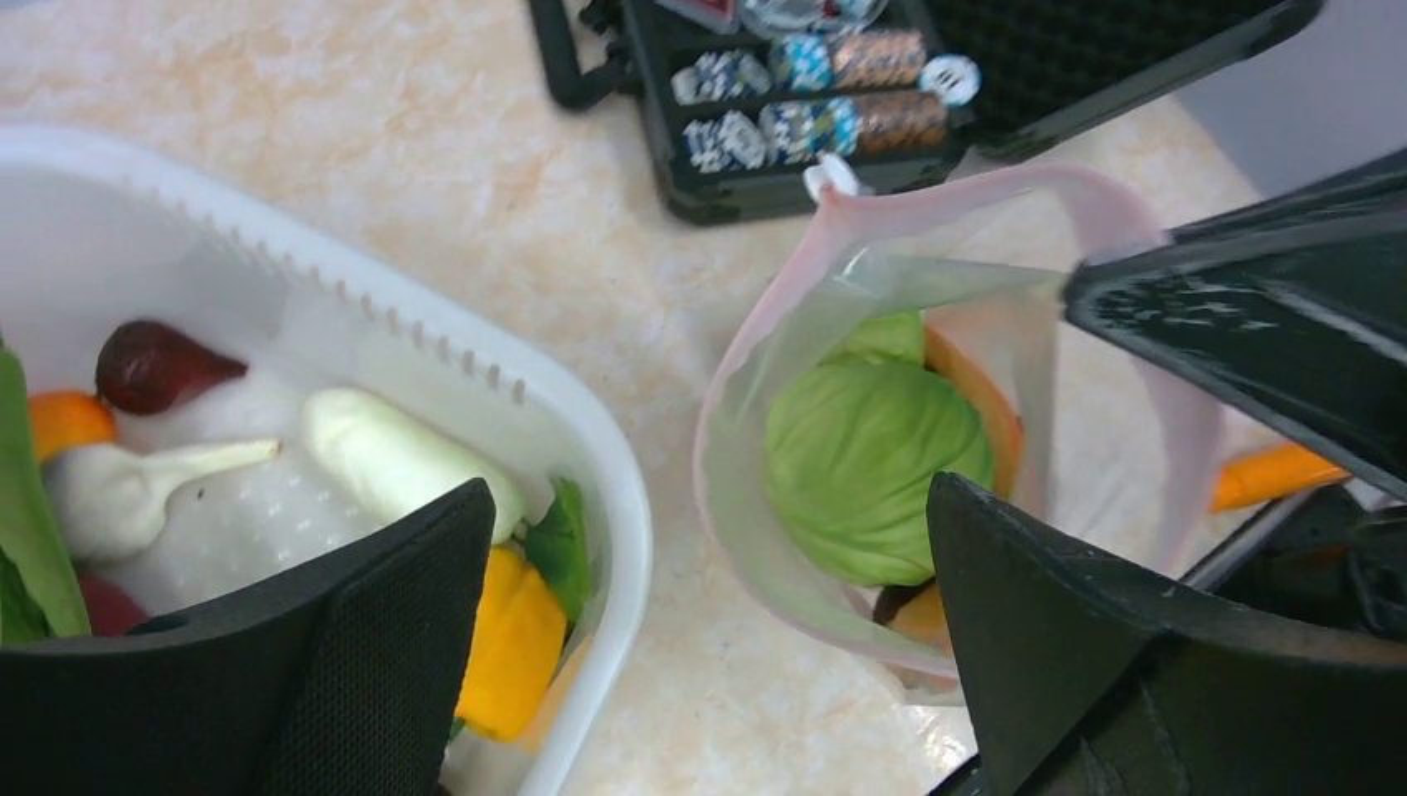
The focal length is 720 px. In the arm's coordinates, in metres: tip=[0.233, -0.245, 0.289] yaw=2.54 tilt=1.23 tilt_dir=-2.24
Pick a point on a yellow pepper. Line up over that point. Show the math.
Yellow pepper: pixel (520, 622)
Where the gripper would land: (654, 570)
Gap right in the picture ≈ -0.055 m
Gap up in the picture ≈ -0.016 m
Picture right, in the arm's axes = (cos(yaw), sin(yaw)) = (cos(2.54), sin(2.54)) = (-0.824, 0.566)
Picture up, in the arm's axes = (-sin(yaw), cos(yaw)) = (-0.566, -0.824)
Move = gap right · picture right + gap up · picture up = -0.055 · (-0.824, 0.566) + (-0.016) · (-0.566, -0.824) = (0.054, -0.018) m
Target = tip + move = (0.233, -0.245) + (0.054, -0.018) = (0.287, -0.263) m
Distance to move = √(0.054² + (-0.018)²) = 0.057 m
Lined up already (within 0.02 m)? 0.057 ≥ 0.02, so no
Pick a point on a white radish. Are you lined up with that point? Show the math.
White radish: pixel (384, 455)
Where the gripper would land: (654, 570)
Gap right in the picture ≈ -0.127 m
Gap up in the picture ≈ 0.063 m
Picture right, in the arm's axes = (cos(yaw), sin(yaw)) = (cos(2.54), sin(2.54)) = (-0.824, 0.566)
Picture up, in the arm's axes = (-sin(yaw), cos(yaw)) = (-0.566, -0.824)
Move = gap right · picture right + gap up · picture up = -0.127 · (-0.824, 0.566) + 0.063 · (-0.566, -0.824) = (0.069, -0.124) m
Target = tip + move = (0.233, -0.245) + (0.069, -0.124) = (0.302, -0.369) m
Distance to move = √(0.069² + (-0.124)²) = 0.142 m
Lined up (within 0.02 m)? 0.142 ≥ 0.02, so no
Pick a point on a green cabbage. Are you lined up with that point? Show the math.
Green cabbage: pixel (871, 422)
Where the gripper would land: (654, 570)
Gap right in the picture ≈ 0.078 m
Gap up in the picture ≈ 0.054 m
Picture right, in the arm's axes = (cos(yaw), sin(yaw)) = (cos(2.54), sin(2.54)) = (-0.824, 0.566)
Picture up, in the arm's axes = (-sin(yaw), cos(yaw)) = (-0.566, -0.824)
Move = gap right · picture right + gap up · picture up = 0.078 · (-0.824, 0.566) + 0.054 · (-0.566, -0.824) = (-0.095, 0.000) m
Target = tip + move = (0.233, -0.245) + (-0.095, 0.000) = (0.138, -0.245) m
Distance to move = √((-0.095)² + 0.000²) = 0.095 m
Lined up (within 0.02 m)? 0.095 ≥ 0.02, so no
